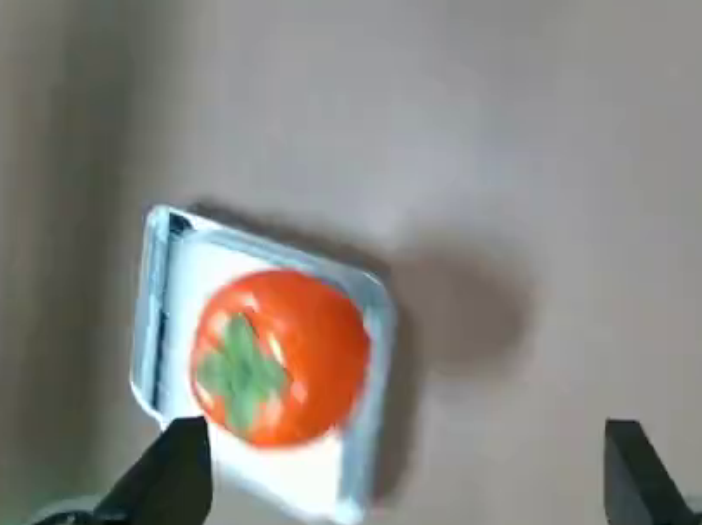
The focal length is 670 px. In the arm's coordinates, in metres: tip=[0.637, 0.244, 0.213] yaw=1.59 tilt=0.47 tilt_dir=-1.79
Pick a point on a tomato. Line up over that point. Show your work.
Tomato: pixel (275, 356)
Spot straight below the gripper: (617, 292)
Offset right in the picture ≈ -0.145 m
Offset up in the picture ≈ -0.026 m
Picture right, in the arm's axes = (cos(yaw), sin(yaw)) = (cos(1.59), sin(1.59)) = (-0.019, 1.000)
Picture up, in the arm's axes = (-sin(yaw), cos(yaw)) = (-1.000, -0.019)
Move = offset right · picture right + offset up · picture up = -0.145 · (-0.019, 1.000) + (-0.026) · (-1.000, -0.019) = (0.029, -0.145) m
New position = tip + move = (0.637, 0.244) + (0.029, -0.145) = (0.666, 0.099) m
Distance to move = √(0.029² + (-0.145)²) = 0.148 m
Lined up before the move (within 0.02 m)? 0.148 ≥ 0.02, so no
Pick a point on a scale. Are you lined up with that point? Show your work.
Scale: pixel (329, 472)
Spot straight below the gripper: (617, 292)
Offset right in the picture ≈ -0.180 m
Offset up in the picture ≈ -0.125 m
Picture right, in the arm's axes = (cos(yaw), sin(yaw)) = (cos(1.59), sin(1.59)) = (-0.019, 1.000)
Picture up, in the arm's axes = (-sin(yaw), cos(yaw)) = (-1.000, -0.019)
Move = offset right · picture right + offset up · picture up = -0.180 · (-0.019, 1.000) + (-0.125) · (-1.000, -0.019) = (0.128, -0.178) m
New position = tip + move = (0.637, 0.244) + (0.128, -0.178) = (0.765, 0.066) m
Distance to move = √(0.128² + (-0.178)²) = 0.219 m
Lined up (within 0.02 m)? 0.219 ≥ 0.02, so no
